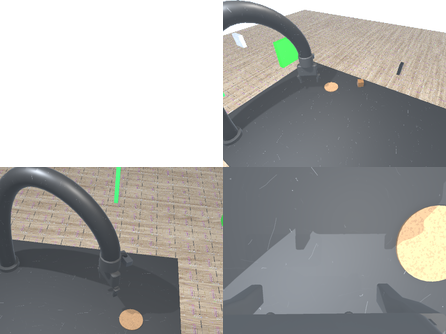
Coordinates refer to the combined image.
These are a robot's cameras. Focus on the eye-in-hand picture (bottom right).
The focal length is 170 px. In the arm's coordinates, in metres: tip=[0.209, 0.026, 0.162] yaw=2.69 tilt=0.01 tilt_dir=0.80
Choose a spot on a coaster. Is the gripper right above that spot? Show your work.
Coaster: at (424, 244)
Going straight down, the gripper lands at: (325, 267)
Error right in the picture ~ 0.115 m
Error up in the picture ~ 0.029 m
Picture right, in the arm's axes = (cos(yaw), sin(yaw)) = (cos(2.69), sin(2.69)) = (-0.900, 0.436)
Picture up, in the arm's axes = (-sin(yaw), cos(yaw)) = (-0.436, -0.900)
Move = error right * picture right + error up * picture up = 0.115 * (-0.900, 0.436) + 0.029 * (-0.436, -0.900) = (-0.116, 0.024) m
Goal = tip + move = (0.209, 0.026) + (-0.116, 0.024) = (0.093, 0.050) m
Distance to move = sqrt((-0.116)**2 + 0.024**2) = 0.118 m
Lined up (within 0.02 m)? 0.118 >= 0.02, so no
